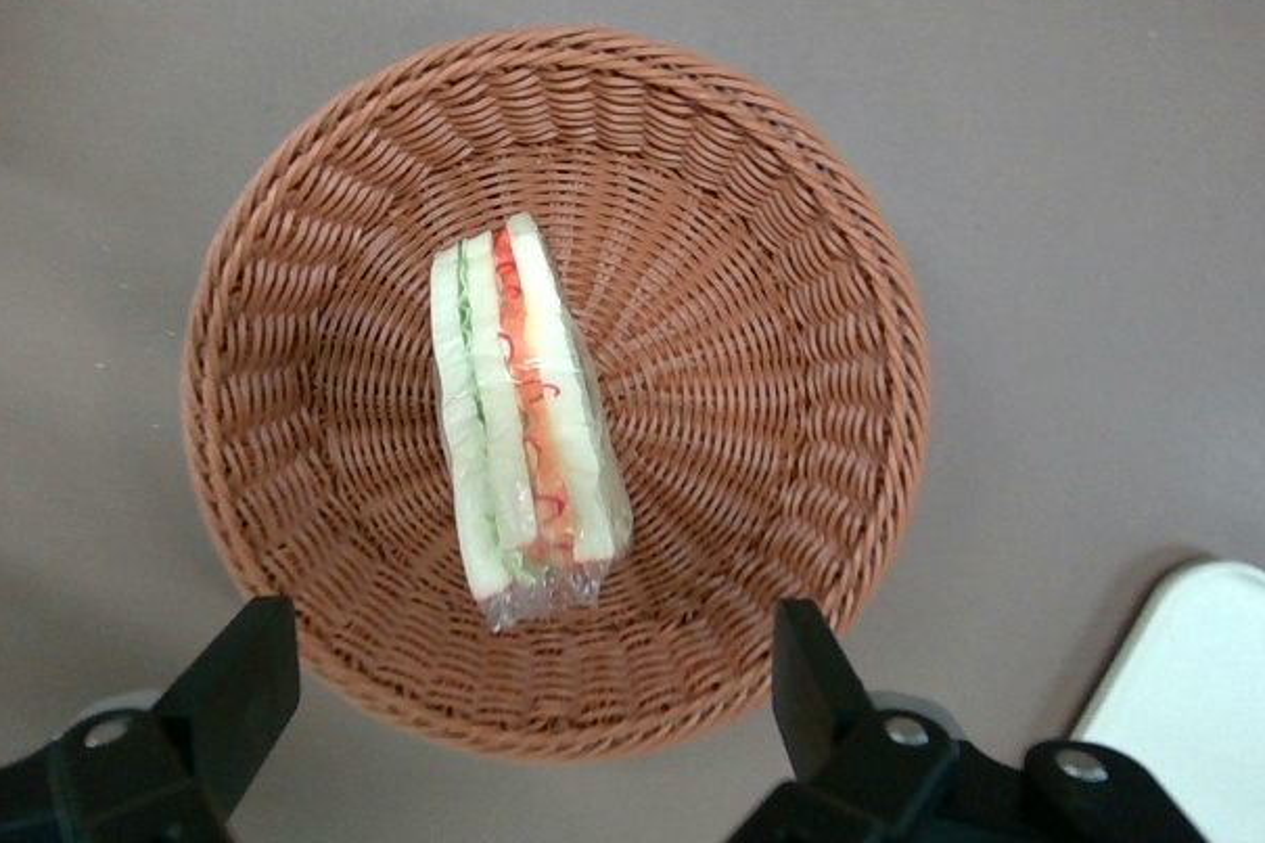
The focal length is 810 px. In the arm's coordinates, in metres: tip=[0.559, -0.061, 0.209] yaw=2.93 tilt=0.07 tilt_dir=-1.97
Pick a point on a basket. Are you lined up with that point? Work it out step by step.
Basket: at (732, 272)
Spot straight below the gripper: (557, 492)
Offset right in the picture ≈ 0.072 m
Offset up in the picture ≈ 0.068 m
Picture right, in the arm's axes = (cos(yaw), sin(yaw)) = (cos(2.93), sin(2.93)) = (-0.978, 0.210)
Picture up, in the arm's axes = (-sin(yaw), cos(yaw)) = (-0.210, -0.978)
Move = offset right × picture right + offset up × picture up = 0.072 × (-0.978, 0.210) + 0.068 × (-0.210, -0.978) = (-0.085, -0.051) m
Target = tip + move = (0.559, -0.061) + (-0.085, -0.051) = (0.474, -0.112) m
Length of the move = √((-0.085)² + (-0.051)²) = 0.099 m
Lined up (within 0.02 m)? 0.099 ≥ 0.02, so no
